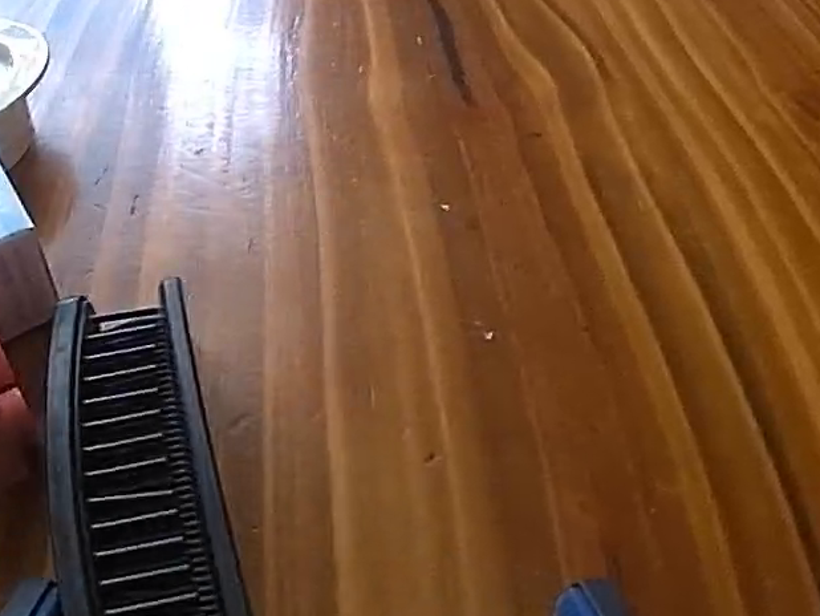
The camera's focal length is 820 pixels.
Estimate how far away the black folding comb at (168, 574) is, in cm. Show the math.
True span ≈ 2.6 cm
Edge pixels: (61, 598), (236, 559)
Span in pixels = √((236 − 61)² + (598 − 559)²) = 179 px
Depth = focal length × true span ÷ span in pixels = 820 × 2.6 ÷ 179 = 11.9 cm
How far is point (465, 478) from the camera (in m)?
0.14
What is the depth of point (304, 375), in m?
0.15
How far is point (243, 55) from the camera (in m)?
0.23
